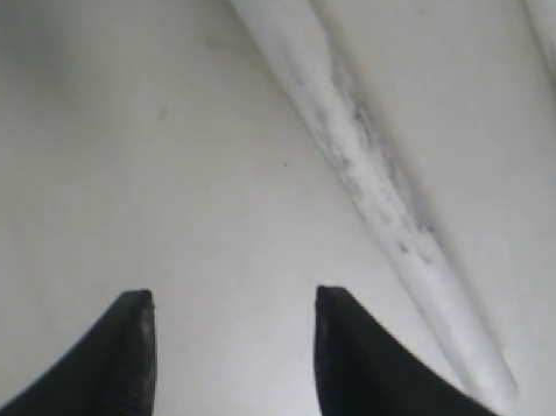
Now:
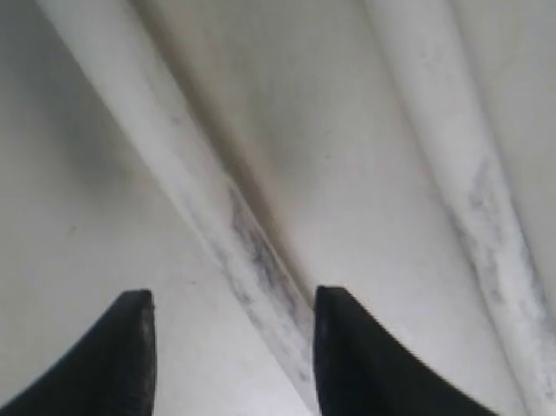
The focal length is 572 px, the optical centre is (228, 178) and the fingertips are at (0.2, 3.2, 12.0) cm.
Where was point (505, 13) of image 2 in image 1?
out of view
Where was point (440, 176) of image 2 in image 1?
[541, 12]
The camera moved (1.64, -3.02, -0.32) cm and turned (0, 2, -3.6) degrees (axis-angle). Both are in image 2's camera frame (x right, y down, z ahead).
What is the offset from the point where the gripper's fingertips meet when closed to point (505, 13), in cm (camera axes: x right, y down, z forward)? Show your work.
In image 1: out of view, so can't triangulate
Depth by eye ≈ 11.0 cm
Right of the camera = (x - centre x) · depth / focal length = (505 - 228) · 11.0 / 572 = 5.3 cm
Down from the camera = (y - centre y) · depth / focal length = (13 - 178) · 11.0 / 572 = -3.2 cm
From the fingertips = (right, down, depth) - fingertips = (5.3, -3.2, 11.0) - (0.2, 3.2, 12.0) = (5.1, -6.4, -1.0) cm
Between the fingers? no
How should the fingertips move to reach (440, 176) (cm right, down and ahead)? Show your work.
In image 1: (541, 12)
Lens distortion: small
Without the rotation = (541, 12) rotated by (0, -2, 3.6) degrees = (525, 34)
Disparity in y = 34 - 176 = -142 px
Pixels from centre = 34 - 178 = -144 px
Depth = (focal length · move down - pixels from centre · move ahead) / disparity = (572 · (-3.02) - (-144) · (-0.32)) / (-142) = (-1727.44 - 46.08) / (-142) = -1773.52 / (-142) = 12.5 cm
Right of the camera = (x - centre x) · depth / focal length = (440 - 228) · 12.5 / 572 = 4.6 cm
Down from the camera = (y - centre y) · depth / focal length = (176 - 178) · 12.5 / 572 = 0.0 cm
From the fingertips = (right, down, depth) - fingertips = (4.6, 0.0, 12.5) - (0.2, 3.2, 12.0) = (4.4, -3.2, 0.5) cm
Between the fingers? no
